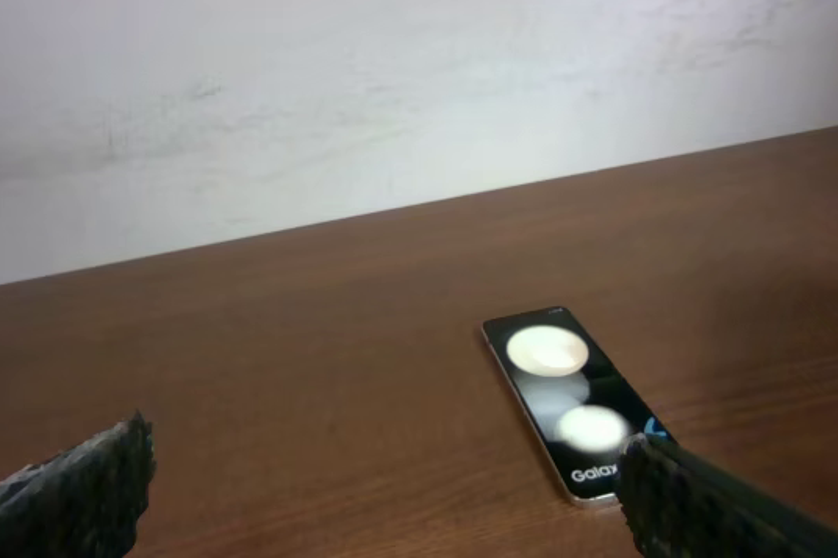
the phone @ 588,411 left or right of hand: right
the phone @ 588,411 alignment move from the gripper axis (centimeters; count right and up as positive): [12, -14]
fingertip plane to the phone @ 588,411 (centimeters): 17
